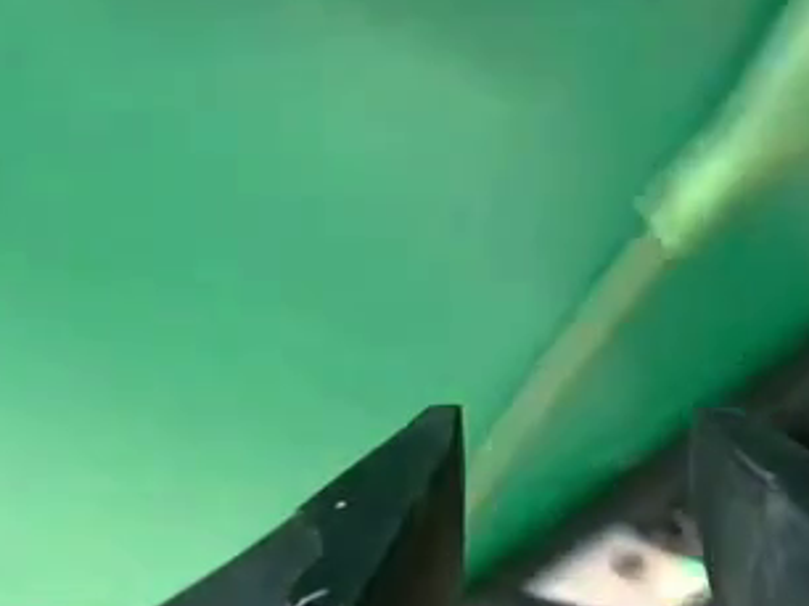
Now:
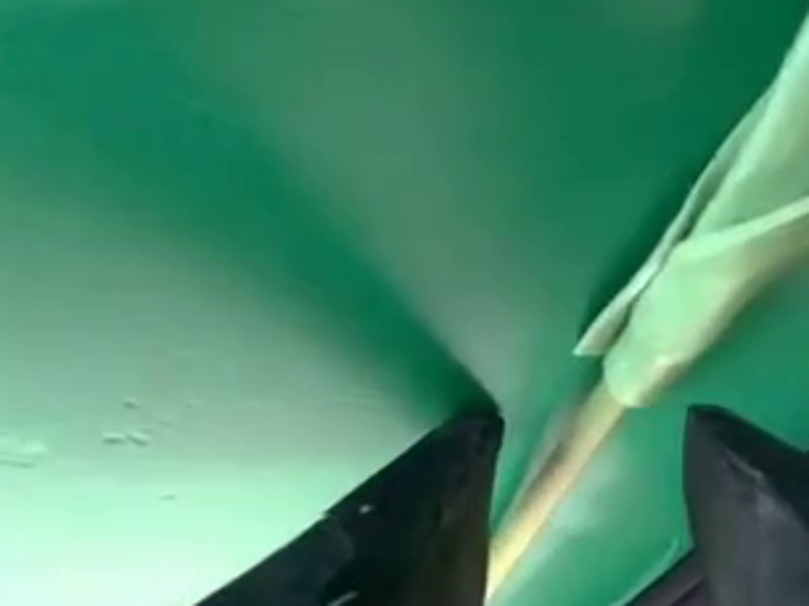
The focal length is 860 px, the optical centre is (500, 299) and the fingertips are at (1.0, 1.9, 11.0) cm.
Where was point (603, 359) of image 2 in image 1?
[648, 219]
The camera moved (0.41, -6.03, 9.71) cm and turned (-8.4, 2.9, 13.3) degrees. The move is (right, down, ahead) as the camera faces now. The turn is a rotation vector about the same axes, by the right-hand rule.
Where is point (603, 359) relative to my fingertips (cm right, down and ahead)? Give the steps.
In image 1: (648, 219)
Lens distortion: small
Corrected for the turn = (648, 219) rotated by (8.4, -2.9, -13.3) degrees = (570, 63)
Shift in y = 63 - 359 = -296 px
Pixels from centre = 63 - 299 = -236 px
Depth = (focal length × move down - pixels from centre × move ahead) / shift = (860 × (-6.03) - (-236) × 9.71) / (-296) = (-5185.8 - (-2291.56)) / (-296) = -2894.24 / (-296) = 9.8 cm
Right of the camera = (x - centre x) × depth / focal length = (603 - 500) × 9.8 / 860 = 1.2 cm
Down from the camera = (y - centre y) × depth / focal length = (359 - 299) × 9.8 / 860 = 0.7 cm
From the fingertips = (right, down, depth) - fingertips = (1.2, 0.7, 9.8) - (1.0, 1.9, 11.0) = (0.2, -1.2, -1.2) cm
Is that point where the fingertips would close? maybe
